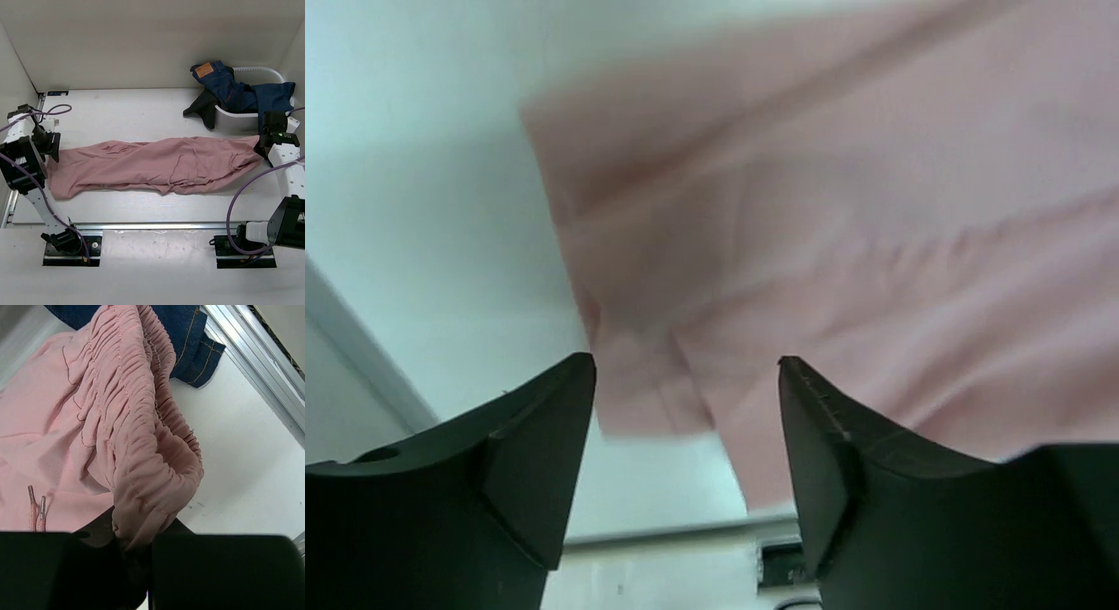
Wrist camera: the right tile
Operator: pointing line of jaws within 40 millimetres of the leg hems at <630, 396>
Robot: No
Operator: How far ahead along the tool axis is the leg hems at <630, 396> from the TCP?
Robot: 0.038 metres
